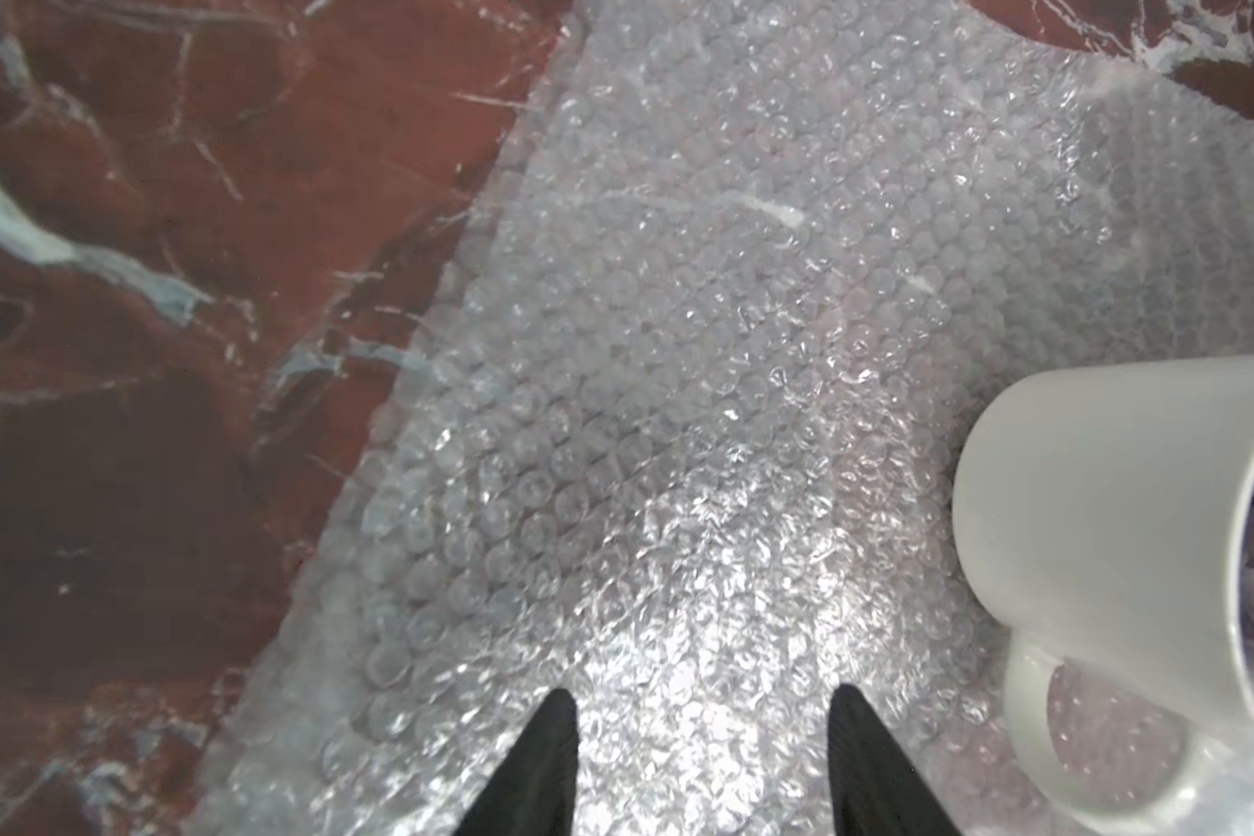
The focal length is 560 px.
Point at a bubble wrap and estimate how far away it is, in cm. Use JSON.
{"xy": [829, 208], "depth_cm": 18.0}
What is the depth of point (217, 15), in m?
0.138
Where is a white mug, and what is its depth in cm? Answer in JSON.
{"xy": [1112, 461], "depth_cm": 12.9}
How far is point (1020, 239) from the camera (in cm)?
20.1
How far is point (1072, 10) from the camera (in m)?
0.214
